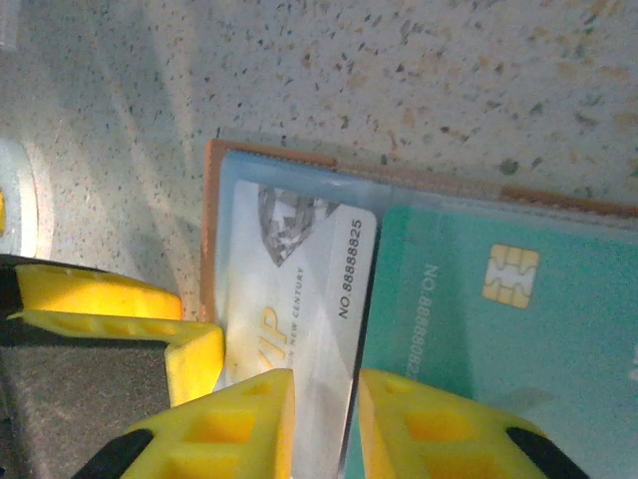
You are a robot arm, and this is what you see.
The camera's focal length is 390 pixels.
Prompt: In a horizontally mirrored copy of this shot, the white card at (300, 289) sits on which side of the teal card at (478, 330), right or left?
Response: right

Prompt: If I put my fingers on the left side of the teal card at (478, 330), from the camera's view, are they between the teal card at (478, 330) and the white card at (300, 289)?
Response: yes

